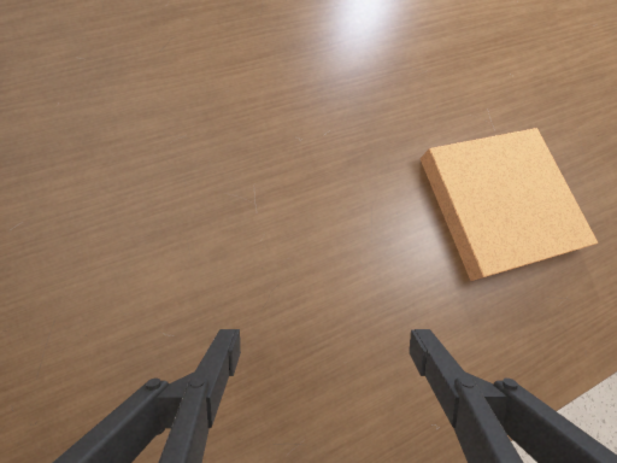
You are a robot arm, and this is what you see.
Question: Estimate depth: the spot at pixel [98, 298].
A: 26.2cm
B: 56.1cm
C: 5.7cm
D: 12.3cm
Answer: A

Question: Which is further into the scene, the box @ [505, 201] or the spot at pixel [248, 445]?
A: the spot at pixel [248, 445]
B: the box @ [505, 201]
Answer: B

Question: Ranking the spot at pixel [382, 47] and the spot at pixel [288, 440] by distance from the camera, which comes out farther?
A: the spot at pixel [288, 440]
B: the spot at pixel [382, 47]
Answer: B

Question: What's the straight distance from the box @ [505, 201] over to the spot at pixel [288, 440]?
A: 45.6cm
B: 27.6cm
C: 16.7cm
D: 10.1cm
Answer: B

